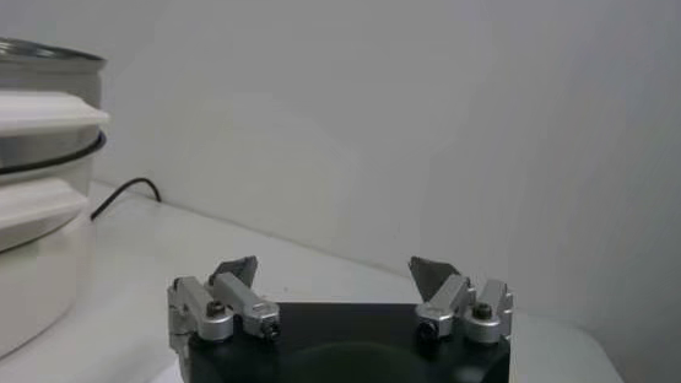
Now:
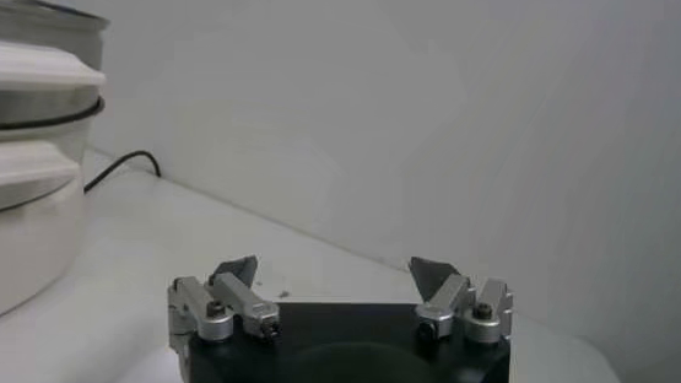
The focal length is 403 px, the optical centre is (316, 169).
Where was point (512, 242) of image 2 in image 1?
[505, 239]
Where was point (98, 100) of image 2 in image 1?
[100, 134]
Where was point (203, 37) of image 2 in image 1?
[194, 64]
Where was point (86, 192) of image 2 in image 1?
[92, 221]
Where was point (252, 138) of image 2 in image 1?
[248, 157]
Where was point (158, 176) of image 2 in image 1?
[159, 201]
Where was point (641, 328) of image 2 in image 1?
[635, 313]
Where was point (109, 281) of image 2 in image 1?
[121, 306]
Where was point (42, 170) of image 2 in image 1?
[55, 206]
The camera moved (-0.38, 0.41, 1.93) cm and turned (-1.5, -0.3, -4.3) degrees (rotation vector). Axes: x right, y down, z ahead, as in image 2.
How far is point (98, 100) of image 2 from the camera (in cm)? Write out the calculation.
Match in image 1: (100, 134)
Lens distortion: small
Without the rotation = (100, 134) rotated by (1.5, 0.3, 4.3) degrees = (106, 107)
Shift in x = 106 - 98 = 8 px, too small to triangulate
Estimated depth ≈ 34.6 cm
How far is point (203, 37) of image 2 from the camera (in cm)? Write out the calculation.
Match in image 1: (194, 64)
Lens distortion: small
Without the rotation = (194, 64) rotated by (1.5, 0.3, 4.3) degrees = (204, 44)
Shift in y = 44 - 37 = 7 px, too small to triangulate
Estimated depth ≈ 56.7 cm
